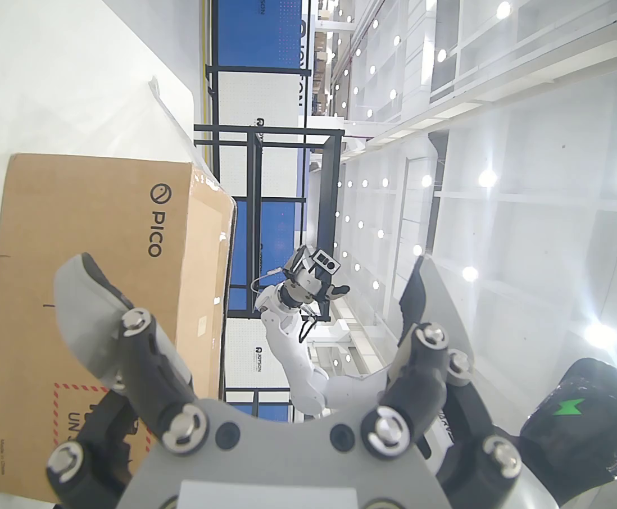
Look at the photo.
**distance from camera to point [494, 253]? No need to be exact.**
The camera is separated from point [494, 253] by 5.02 metres.

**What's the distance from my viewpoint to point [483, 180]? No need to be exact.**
The z-distance from the camera to point [483, 180] is 5.11 metres.

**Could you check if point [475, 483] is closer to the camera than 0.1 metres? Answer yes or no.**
Yes

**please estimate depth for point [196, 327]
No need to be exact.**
Point [196, 327] is at a depth of 0.26 metres.

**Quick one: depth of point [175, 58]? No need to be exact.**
From the look of it, point [175, 58] is 1.93 metres from the camera.

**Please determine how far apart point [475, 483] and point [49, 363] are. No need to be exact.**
The segment joining point [475, 483] and point [49, 363] has a length of 0.29 metres.

